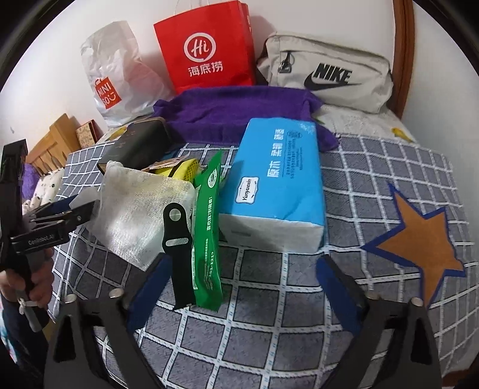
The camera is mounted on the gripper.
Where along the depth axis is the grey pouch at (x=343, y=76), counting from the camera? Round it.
0.30 metres
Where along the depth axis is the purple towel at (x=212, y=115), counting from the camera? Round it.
0.36 metres
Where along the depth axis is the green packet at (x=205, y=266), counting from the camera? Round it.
0.12 metres
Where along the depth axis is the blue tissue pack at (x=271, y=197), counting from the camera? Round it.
0.14 metres
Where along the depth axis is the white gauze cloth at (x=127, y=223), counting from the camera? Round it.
0.15 metres
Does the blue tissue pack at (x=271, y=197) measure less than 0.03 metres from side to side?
nope
